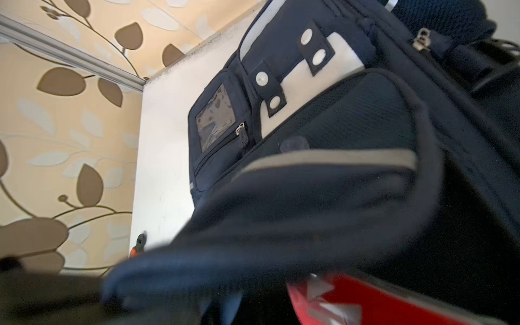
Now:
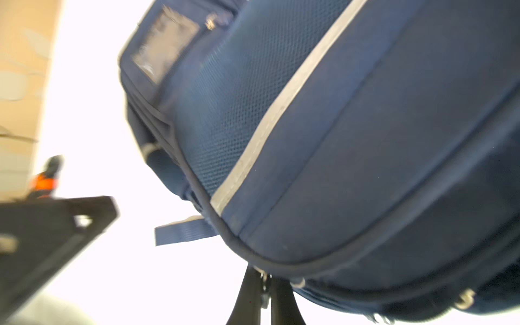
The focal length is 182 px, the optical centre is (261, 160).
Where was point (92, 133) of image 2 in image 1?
[156, 219]
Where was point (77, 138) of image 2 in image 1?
[146, 220]
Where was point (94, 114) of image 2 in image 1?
[156, 202]
